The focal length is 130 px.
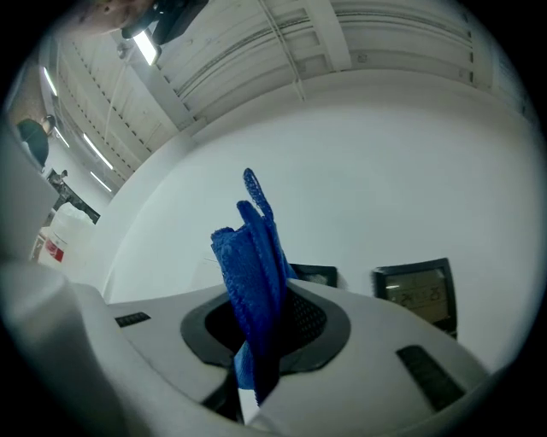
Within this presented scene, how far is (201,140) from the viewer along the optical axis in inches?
50.52

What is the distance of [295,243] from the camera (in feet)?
0.504

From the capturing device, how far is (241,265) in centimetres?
6.9

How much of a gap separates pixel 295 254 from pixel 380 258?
9.2 centimetres

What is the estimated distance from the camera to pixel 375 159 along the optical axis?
0.177m

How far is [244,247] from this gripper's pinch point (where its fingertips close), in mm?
47

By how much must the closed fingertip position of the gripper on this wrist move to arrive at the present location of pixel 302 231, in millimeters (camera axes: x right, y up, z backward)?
(44, 33, -53)

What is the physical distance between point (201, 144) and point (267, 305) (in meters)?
1.471

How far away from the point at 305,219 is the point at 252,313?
12.8cm

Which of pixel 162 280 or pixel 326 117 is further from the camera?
pixel 326 117

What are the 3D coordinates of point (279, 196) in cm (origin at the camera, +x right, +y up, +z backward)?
(0.9, 3.2, -21.6)

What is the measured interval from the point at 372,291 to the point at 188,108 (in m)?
2.359

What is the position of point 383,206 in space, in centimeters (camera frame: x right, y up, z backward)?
(13.4, 1.1, -13.0)

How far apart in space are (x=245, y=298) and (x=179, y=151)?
5.635ft

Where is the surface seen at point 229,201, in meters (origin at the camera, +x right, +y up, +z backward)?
(-0.096, 0.030, -0.272)

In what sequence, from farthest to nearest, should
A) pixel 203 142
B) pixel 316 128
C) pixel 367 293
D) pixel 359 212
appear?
pixel 203 142
pixel 316 128
pixel 359 212
pixel 367 293

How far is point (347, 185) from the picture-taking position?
0.171m

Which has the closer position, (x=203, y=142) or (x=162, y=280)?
(x=162, y=280)

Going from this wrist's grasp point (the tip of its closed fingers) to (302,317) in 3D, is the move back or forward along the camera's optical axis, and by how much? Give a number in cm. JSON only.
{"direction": "back", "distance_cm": 3.6}

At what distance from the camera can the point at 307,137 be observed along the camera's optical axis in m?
0.315

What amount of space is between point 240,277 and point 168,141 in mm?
1767

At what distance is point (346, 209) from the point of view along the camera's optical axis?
15.1 cm

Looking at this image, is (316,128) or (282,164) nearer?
(282,164)

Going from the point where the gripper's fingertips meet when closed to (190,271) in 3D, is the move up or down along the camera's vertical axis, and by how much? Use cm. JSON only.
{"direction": "down", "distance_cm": 4.8}

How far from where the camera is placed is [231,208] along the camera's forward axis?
0.253 meters

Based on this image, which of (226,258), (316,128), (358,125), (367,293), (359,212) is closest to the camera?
(226,258)

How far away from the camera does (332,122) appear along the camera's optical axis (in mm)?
323
